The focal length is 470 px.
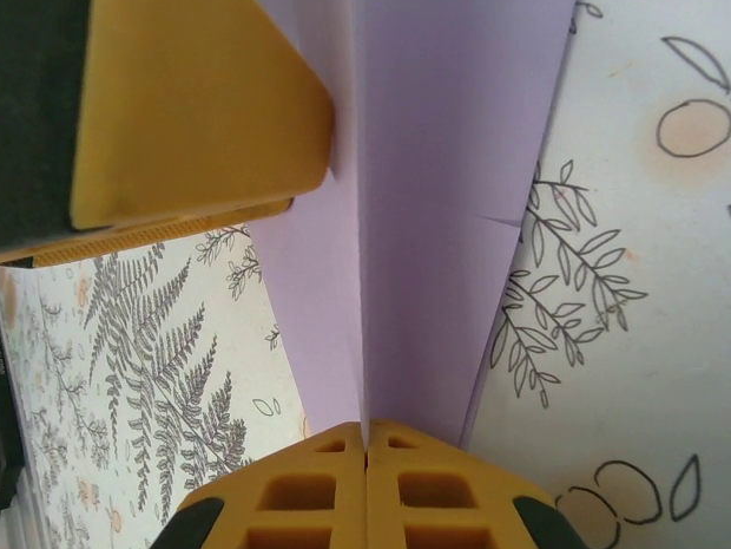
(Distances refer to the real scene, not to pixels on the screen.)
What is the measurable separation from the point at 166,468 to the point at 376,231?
12.7 centimetres

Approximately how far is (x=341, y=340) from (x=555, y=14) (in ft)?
0.24

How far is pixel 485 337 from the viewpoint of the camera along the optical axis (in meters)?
0.08

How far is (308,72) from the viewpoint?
7.0 centimetres

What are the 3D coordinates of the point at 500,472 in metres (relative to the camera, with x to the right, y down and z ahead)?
(0.020, 0.030, 0.070)

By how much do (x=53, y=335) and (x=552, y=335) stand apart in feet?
0.93

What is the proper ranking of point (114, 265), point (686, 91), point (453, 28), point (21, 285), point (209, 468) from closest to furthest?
point (686, 91), point (453, 28), point (209, 468), point (114, 265), point (21, 285)

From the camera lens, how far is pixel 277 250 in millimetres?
123

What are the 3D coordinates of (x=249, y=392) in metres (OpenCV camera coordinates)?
(-0.033, 0.033, 0.131)

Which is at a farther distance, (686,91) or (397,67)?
(397,67)

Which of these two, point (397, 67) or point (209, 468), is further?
point (209, 468)

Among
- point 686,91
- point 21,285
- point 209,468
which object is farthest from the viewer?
point 21,285

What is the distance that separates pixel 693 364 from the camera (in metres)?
0.06

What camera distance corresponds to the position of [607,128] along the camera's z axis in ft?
0.23

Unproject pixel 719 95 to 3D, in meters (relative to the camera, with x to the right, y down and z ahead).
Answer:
(0.047, -0.024, 0.061)

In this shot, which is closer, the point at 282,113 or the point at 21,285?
the point at 282,113

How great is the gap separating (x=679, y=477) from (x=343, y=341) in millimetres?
66

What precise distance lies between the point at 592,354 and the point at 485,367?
0.061 feet

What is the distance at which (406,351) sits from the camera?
0.09m

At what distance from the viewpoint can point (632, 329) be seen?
6.7cm

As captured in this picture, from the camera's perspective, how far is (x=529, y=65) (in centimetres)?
7.7

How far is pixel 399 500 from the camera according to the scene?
0.06 m

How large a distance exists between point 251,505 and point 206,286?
97 mm
